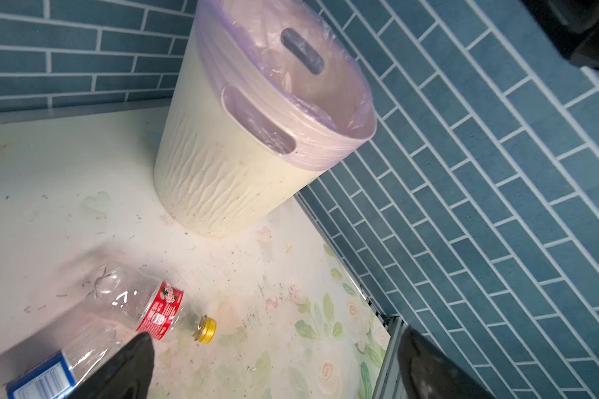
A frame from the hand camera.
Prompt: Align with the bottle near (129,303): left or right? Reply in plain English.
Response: Relative to the end effector, the bottle near (129,303) falls on the left.

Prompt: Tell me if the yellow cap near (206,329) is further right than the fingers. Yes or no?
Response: no

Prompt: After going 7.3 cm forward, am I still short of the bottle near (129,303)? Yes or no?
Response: yes

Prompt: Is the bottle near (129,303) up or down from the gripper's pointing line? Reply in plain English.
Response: To aim directly at the bottle near (129,303), the end effector must shift, in its own frame, down.

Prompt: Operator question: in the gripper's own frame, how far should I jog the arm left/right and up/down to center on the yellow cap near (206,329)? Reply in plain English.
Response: The in-plane displacement from the gripper axis to the yellow cap near (206,329) amounts to 3.6 in to the left and 8.6 in down.

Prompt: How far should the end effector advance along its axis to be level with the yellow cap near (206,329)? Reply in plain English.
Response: Along where the gripper points, the separation between its tips and the yellow cap near (206,329) is 6.7 in.

